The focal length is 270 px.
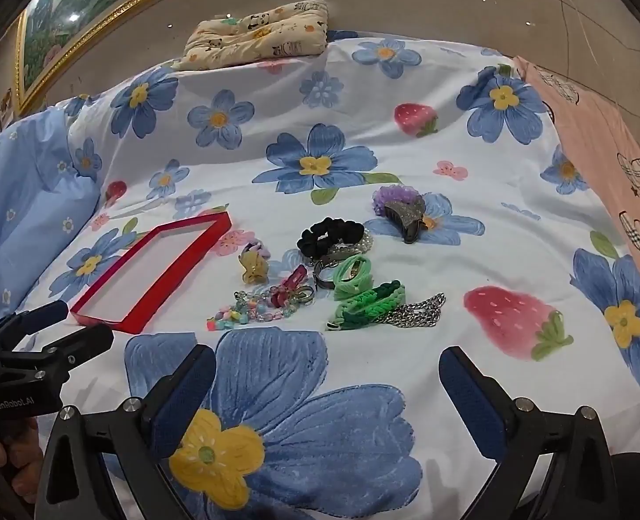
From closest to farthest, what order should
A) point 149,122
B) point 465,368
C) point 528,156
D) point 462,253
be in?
1. point 465,368
2. point 462,253
3. point 528,156
4. point 149,122

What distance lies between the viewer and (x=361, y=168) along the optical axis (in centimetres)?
60.6

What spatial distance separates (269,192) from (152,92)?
1.548 ft

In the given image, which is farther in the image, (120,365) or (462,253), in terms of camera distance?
(462,253)

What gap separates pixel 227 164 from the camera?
0.643 metres

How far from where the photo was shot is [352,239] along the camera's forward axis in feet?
1.137

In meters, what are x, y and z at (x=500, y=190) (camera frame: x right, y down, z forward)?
(0.418, -0.166, 0.512)

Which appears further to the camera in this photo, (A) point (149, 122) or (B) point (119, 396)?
(A) point (149, 122)

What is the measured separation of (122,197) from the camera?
1.952 feet

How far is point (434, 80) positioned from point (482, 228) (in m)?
0.515

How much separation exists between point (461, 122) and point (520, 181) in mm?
244

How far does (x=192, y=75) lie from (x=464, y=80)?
772mm

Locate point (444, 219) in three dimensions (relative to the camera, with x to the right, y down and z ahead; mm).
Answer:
(216, -72, 432)

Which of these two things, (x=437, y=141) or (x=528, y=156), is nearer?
(x=528, y=156)

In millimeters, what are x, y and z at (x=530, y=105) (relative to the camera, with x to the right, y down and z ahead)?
(604, -457, 508)

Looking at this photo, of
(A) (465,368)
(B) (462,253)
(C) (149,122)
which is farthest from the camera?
(C) (149,122)

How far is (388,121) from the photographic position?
2.131 feet

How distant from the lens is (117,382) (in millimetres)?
175

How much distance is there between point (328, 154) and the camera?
64.3 cm

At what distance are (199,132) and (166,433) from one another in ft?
2.325

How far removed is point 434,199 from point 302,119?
1.262 ft

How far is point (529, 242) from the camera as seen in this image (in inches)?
14.57

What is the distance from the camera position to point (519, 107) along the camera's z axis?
1.729 feet
